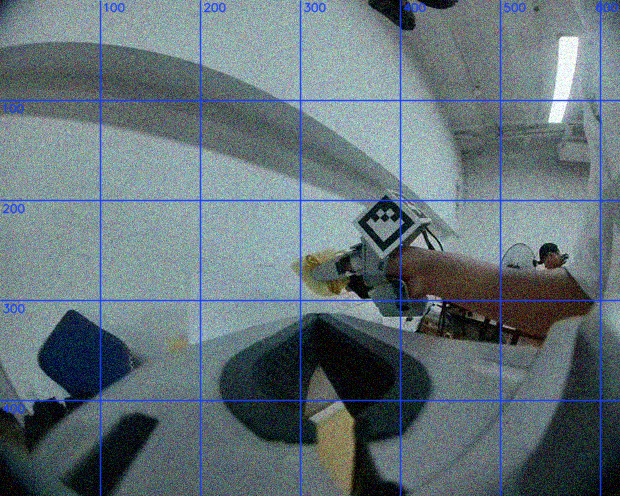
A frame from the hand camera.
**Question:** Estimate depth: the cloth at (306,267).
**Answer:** About 11.8 inches.

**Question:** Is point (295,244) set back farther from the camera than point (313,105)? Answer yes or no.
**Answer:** Yes

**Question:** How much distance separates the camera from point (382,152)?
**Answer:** I'd estimate 26.5 inches.

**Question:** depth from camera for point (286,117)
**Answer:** It's about 18.1 inches away.

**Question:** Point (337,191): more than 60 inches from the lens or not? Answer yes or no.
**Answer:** No

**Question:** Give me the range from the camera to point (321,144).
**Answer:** I'd estimate 24.0 inches.

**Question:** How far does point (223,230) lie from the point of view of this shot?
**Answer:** Roughly 20.2 inches.

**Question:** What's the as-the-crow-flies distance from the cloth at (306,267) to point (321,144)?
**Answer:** Straight line: 21.4 inches.

